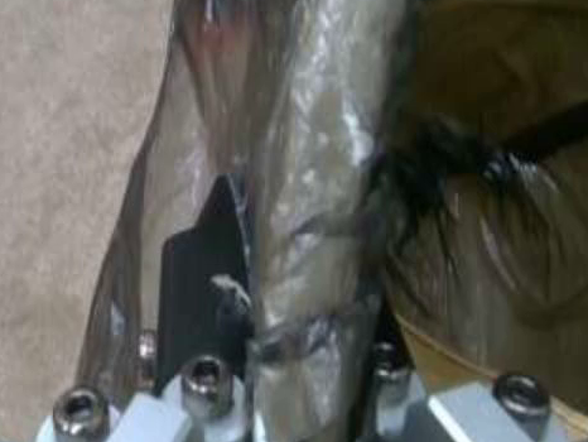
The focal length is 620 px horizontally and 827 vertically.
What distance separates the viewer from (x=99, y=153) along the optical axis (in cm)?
59.5

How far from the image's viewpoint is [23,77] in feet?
2.101

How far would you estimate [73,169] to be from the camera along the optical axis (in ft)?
1.902

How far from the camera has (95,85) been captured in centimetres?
64.5

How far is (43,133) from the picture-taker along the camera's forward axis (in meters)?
0.601

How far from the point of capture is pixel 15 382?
46.0 centimetres

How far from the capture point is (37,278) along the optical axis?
511mm

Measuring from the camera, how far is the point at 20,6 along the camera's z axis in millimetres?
703
